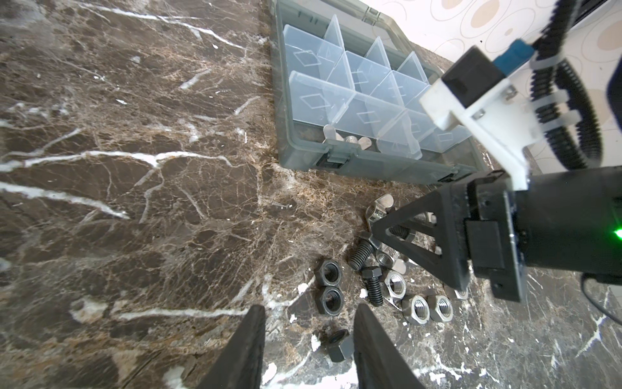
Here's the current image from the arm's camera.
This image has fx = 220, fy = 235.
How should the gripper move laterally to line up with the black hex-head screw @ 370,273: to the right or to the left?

right

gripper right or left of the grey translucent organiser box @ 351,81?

left

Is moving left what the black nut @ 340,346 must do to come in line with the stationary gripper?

yes

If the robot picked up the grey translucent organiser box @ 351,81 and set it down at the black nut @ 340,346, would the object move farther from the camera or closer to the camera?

closer

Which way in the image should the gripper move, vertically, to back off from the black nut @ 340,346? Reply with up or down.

up

